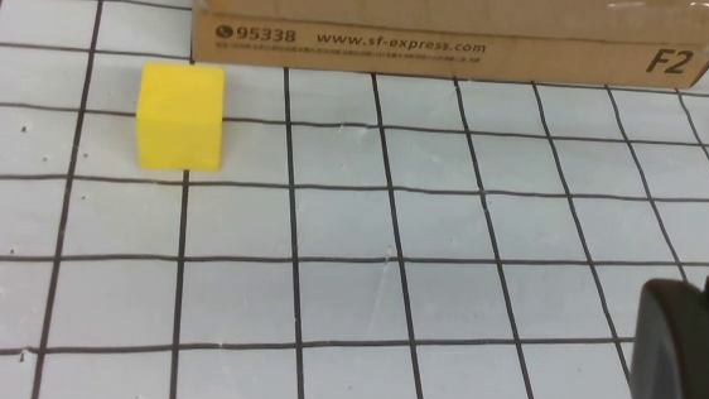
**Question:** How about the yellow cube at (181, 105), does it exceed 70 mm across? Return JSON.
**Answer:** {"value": false}

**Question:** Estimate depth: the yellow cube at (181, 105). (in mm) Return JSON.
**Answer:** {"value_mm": 341}

